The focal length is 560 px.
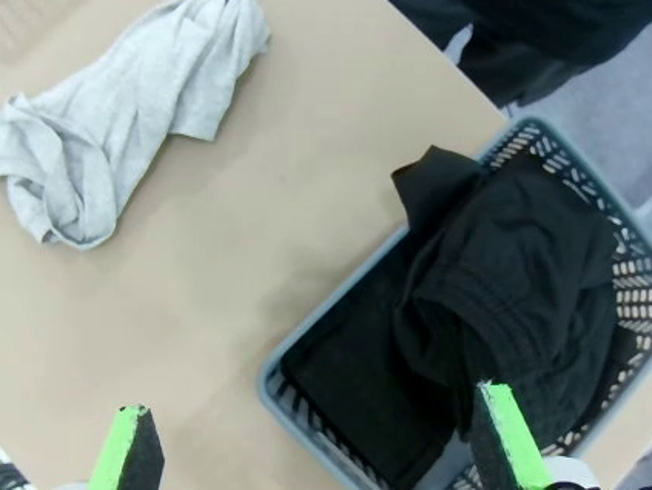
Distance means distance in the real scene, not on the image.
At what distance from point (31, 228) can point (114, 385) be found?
16.6 cm

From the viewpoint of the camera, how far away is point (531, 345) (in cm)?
34.4

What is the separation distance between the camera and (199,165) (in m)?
0.51

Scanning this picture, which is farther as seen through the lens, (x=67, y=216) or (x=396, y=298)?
(x=67, y=216)

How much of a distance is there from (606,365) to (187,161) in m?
0.41

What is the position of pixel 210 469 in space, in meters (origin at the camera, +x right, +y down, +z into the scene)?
(-0.108, 0.206, 0.483)

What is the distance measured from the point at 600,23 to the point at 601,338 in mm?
382

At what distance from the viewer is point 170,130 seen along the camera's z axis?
48.8 centimetres

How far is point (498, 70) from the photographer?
782 mm

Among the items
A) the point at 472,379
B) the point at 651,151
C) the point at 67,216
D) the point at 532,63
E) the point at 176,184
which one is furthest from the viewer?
the point at 651,151

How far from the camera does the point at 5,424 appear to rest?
47.3 centimetres

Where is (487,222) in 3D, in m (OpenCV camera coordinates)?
(0.109, -0.016, 0.369)

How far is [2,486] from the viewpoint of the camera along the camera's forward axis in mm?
587

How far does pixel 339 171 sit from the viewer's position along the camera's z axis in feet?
1.71

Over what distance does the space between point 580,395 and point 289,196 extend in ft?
1.00

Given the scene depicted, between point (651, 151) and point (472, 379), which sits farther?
point (651, 151)

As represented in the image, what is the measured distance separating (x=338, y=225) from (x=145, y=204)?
7.13 inches

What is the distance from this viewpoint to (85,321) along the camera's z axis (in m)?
0.49

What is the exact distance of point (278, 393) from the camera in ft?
1.29

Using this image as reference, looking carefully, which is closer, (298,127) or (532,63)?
(298,127)

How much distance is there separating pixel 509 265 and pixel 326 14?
33.2 centimetres

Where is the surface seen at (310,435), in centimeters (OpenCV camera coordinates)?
(-1.1, 13.4, 38.2)

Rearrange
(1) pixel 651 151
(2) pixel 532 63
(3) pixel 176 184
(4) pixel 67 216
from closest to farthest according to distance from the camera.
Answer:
(4) pixel 67 216 < (3) pixel 176 184 < (2) pixel 532 63 < (1) pixel 651 151
